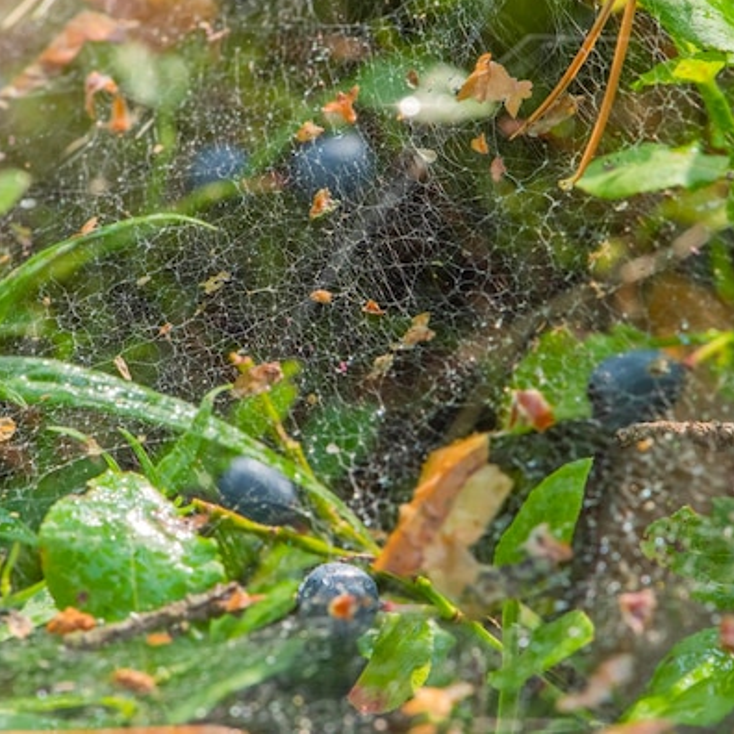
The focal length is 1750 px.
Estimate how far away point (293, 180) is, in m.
0.182
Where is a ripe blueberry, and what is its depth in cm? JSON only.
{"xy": [634, 388], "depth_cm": 15.9}
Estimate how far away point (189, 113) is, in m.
0.205
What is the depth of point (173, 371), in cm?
17.2
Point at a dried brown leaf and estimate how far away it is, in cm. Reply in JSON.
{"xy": [495, 86], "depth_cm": 17.5}
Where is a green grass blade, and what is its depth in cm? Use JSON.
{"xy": [152, 412], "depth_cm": 16.6}
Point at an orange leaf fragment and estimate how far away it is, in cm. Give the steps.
Location: (447, 516)
Opposite edges: (416, 573), (486, 436)
Span in the image = √((486 − 416)² + (573 − 436)²) = 154 px
Physical span ≈ 1.3 cm
Distance from the camera = focal length × physical span ÷ span in the image = 1750 × 1.3 ÷ 154 = 14.8 cm
